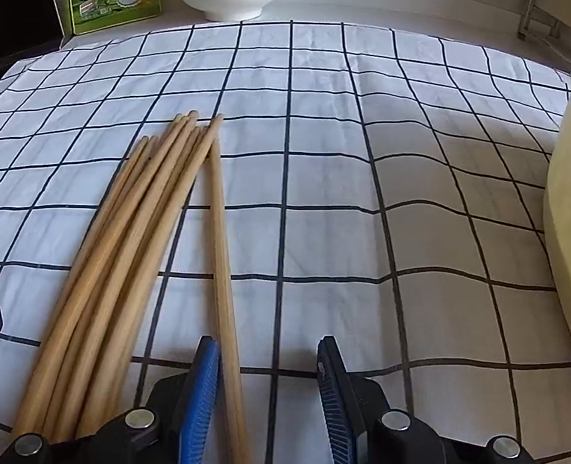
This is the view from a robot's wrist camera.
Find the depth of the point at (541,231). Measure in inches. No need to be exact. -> 7 inches.
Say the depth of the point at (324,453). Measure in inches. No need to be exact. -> 4 inches.
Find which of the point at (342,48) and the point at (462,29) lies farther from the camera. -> The point at (462,29).
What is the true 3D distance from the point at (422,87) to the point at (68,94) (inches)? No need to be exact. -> 12 inches.
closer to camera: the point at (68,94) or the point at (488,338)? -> The point at (488,338).
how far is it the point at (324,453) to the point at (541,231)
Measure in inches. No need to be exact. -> 6 inches.
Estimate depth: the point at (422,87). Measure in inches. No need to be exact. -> 11 inches.
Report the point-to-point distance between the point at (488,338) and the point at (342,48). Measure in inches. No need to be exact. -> 11 inches.
